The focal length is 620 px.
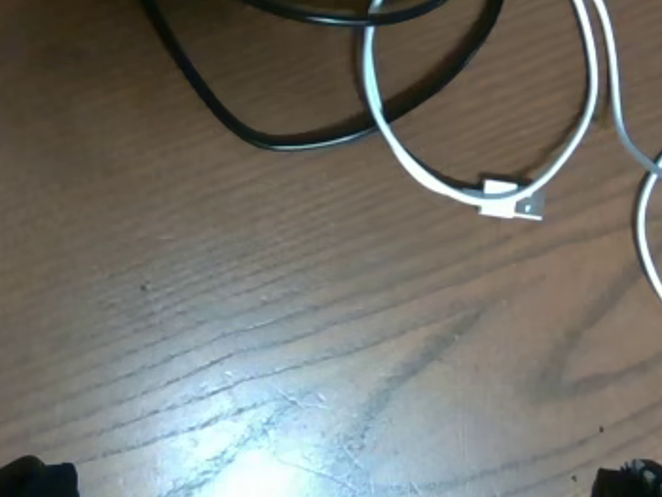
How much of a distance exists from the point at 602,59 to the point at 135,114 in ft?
0.610

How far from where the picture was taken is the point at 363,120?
0.773 feet

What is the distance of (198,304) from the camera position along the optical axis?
0.228 m

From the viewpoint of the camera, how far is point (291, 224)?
0.233 metres

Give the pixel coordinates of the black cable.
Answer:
[264,137]

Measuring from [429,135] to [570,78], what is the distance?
0.214 ft

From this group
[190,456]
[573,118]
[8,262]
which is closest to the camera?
[8,262]

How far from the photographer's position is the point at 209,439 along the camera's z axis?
0.768 feet

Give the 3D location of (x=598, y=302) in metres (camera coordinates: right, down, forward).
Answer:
(0.117, 0.024, 0.266)

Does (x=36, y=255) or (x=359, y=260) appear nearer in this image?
(x=36, y=255)

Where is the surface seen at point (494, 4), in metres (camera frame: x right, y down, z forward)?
(0.063, -0.094, 0.240)

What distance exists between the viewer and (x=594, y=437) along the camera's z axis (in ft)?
0.893

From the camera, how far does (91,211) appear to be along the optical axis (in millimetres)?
217

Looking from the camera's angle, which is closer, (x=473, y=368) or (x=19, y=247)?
(x=19, y=247)

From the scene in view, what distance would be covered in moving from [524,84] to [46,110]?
179mm

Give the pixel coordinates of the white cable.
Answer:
(613, 69)

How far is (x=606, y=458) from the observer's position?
0.903ft

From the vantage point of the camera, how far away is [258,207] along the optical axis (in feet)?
0.754

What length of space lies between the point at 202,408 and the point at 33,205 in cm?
9.4
